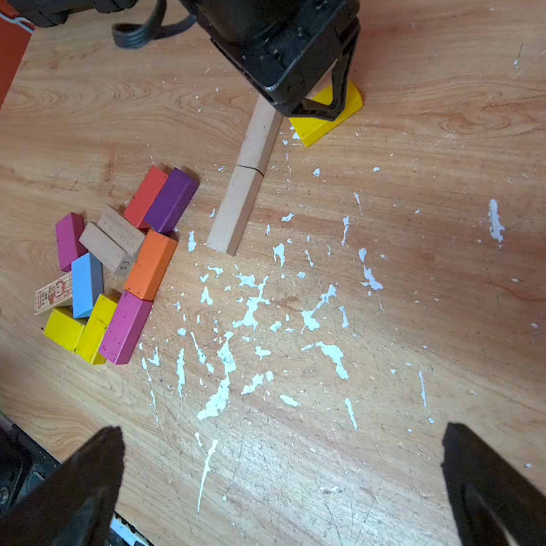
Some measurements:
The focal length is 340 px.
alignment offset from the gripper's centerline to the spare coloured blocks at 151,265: Left by 13.1 centimetres, then down by 7.0 centimetres.
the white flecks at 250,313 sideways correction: Left by 3.1 centimetres.
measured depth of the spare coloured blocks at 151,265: 32.8 centimetres.
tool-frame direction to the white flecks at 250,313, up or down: Down.
